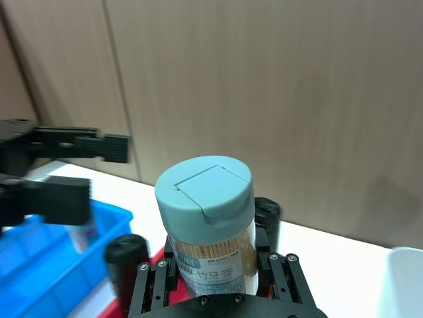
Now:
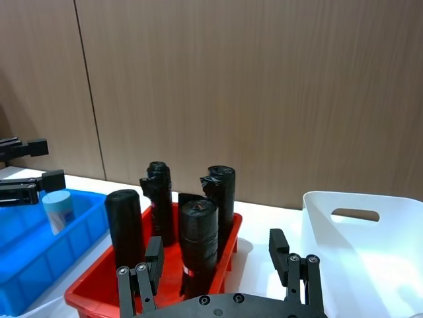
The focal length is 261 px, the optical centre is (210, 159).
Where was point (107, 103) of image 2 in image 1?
[138, 99]
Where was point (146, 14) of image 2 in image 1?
out of view
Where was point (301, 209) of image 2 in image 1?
[369, 241]
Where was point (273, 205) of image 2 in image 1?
[331, 232]
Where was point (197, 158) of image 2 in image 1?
hidden
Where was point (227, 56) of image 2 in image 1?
[279, 43]
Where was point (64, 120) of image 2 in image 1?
[98, 117]
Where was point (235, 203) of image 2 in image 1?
[282, 223]
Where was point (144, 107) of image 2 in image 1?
[178, 106]
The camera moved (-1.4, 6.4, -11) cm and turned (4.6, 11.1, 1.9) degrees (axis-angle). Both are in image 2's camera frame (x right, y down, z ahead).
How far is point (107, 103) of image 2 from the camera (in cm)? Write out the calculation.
In image 1: (138, 99)
Lens distortion: small
With the camera's turn undone = (138, 99) rotated by (-4.6, -11.1, -1.9) degrees = (80, 120)
Shift in x = 80 - 107 = -27 px
Pixels from centre = 80 - 210 = -130 px
Depth = (focal length × move right - pixels from centre × move ahead) / shift = (261 × (-1.4) - (-130) × (-11)) / (-27) = (-365.4 - 1430) / (-27) = -1795.4 / (-27) = 66.5 cm
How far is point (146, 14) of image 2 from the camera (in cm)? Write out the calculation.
In image 1: out of view, so can't triangulate
Depth ≈ 56.5 cm
